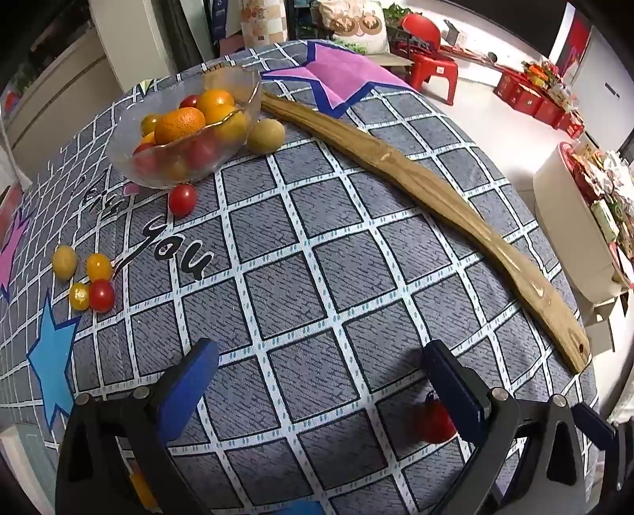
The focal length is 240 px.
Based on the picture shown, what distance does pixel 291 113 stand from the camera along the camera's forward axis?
6.75 inches

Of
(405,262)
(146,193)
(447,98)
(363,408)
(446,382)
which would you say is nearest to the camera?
(446,382)

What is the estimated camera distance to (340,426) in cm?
9.8

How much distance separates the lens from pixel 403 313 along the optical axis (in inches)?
4.69

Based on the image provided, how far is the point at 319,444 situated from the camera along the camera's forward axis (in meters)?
0.095

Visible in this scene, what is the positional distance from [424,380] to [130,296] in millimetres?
177

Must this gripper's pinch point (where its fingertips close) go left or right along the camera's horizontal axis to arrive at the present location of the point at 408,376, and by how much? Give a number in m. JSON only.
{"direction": "right", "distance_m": 0.044}

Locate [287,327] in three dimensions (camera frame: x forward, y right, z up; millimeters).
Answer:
(116, -15, -28)

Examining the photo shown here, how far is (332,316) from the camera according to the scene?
0.119 m

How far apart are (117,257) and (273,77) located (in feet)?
0.818

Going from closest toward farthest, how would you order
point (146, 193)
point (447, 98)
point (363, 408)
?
point (363, 408), point (146, 193), point (447, 98)

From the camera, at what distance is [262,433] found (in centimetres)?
9.6

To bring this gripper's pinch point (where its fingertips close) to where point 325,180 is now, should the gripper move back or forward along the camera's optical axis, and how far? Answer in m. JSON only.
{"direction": "forward", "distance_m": 0.020}

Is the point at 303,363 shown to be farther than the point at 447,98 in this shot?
No

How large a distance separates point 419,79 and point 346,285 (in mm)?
1448

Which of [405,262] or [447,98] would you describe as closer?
[405,262]

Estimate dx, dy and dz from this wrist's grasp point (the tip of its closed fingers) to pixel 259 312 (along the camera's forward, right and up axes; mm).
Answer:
(-11, -30, 14)

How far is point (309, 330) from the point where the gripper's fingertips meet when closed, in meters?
0.016

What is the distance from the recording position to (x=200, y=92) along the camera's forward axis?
0.159 metres

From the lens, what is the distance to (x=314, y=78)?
212mm

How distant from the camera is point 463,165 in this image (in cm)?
15.5

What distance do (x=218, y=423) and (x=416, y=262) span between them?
13.6 cm

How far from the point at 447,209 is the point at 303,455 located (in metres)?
0.158

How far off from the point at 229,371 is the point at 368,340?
0.230 feet

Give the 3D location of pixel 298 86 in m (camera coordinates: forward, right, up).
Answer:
(0.202, -0.022, 0.192)

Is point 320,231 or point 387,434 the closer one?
point 387,434

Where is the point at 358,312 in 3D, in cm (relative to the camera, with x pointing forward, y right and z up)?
(12.0, 1.9, -2.1)
